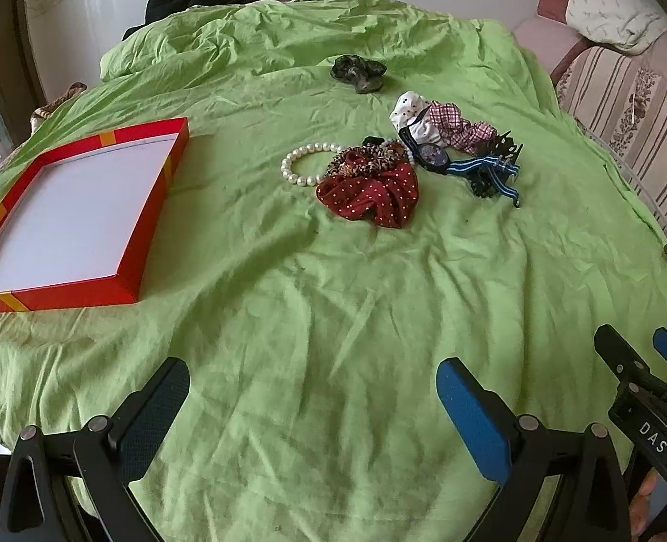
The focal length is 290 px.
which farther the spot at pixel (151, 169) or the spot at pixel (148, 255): The spot at pixel (151, 169)
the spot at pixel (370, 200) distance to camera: 22.0cm
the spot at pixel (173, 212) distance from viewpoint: 22.5cm
